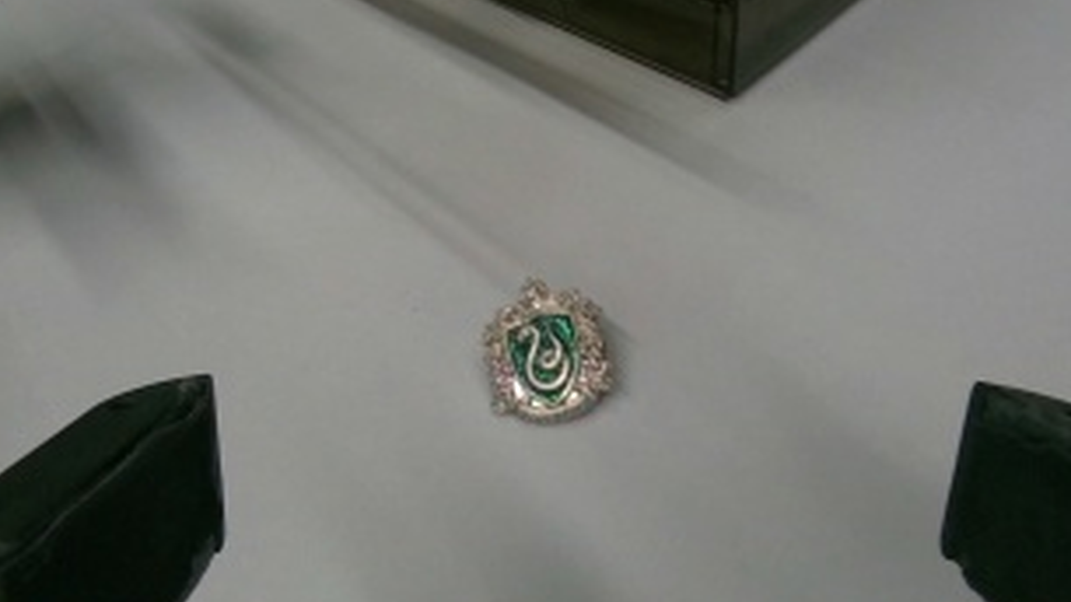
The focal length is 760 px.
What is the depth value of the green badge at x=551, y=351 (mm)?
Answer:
200 mm
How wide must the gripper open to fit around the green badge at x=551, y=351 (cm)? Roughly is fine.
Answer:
3 cm
